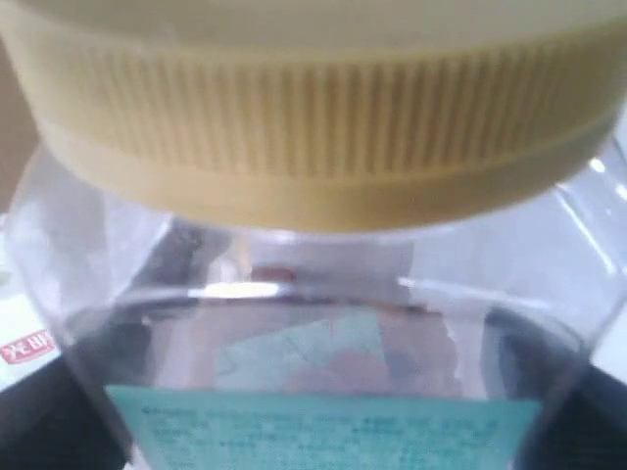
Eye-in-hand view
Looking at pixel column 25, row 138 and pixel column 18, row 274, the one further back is pixel column 25, row 138.
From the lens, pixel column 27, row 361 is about seventeen centimetres away.
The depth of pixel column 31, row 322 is sixteen centimetres.
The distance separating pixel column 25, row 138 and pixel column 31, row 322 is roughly ten centimetres.
